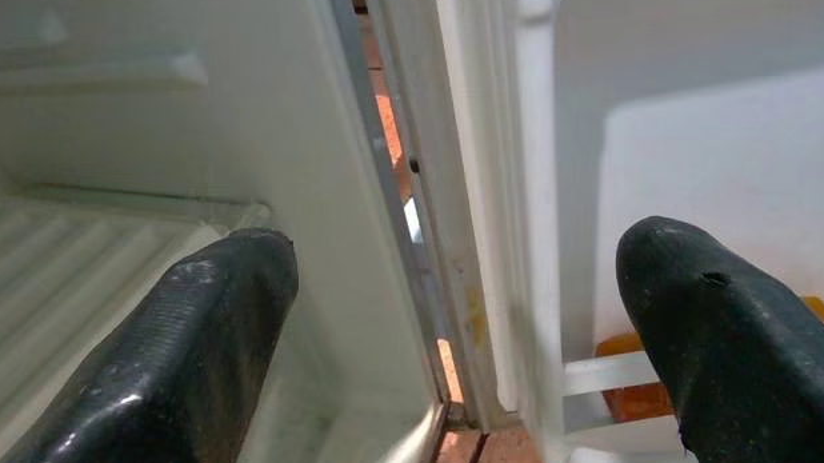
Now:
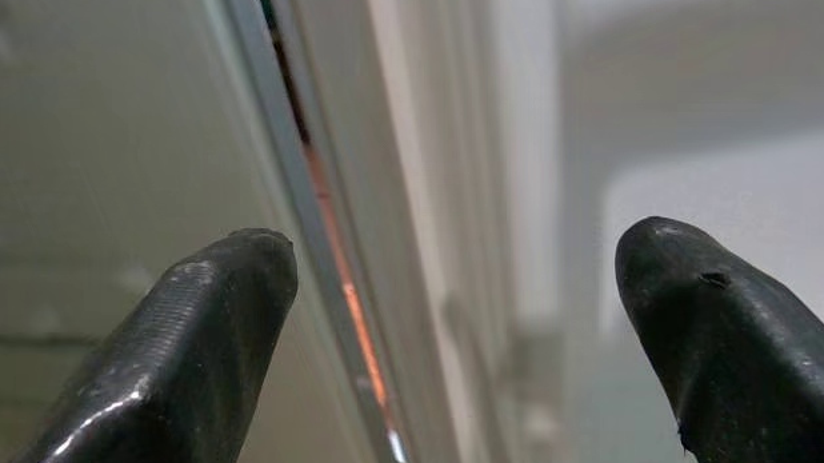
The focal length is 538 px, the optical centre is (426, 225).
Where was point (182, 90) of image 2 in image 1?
out of view
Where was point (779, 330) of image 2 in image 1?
on the gripper
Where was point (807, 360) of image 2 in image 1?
on the gripper
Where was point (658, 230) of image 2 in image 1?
on the gripper
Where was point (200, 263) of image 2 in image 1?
on the gripper
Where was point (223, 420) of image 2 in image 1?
on the gripper
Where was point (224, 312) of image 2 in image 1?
on the gripper
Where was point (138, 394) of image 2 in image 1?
on the gripper
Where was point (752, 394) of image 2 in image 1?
on the gripper
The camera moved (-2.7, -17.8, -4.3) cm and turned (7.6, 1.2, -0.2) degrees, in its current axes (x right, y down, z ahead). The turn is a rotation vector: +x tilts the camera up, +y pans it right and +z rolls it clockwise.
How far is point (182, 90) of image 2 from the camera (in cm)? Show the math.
In image 1: out of view, so can't triangulate
Depth ≈ 21.9 cm
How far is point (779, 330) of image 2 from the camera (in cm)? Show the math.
In image 1: it moves with the camera, so can't triangulate
Depth ≈ 6.1 cm
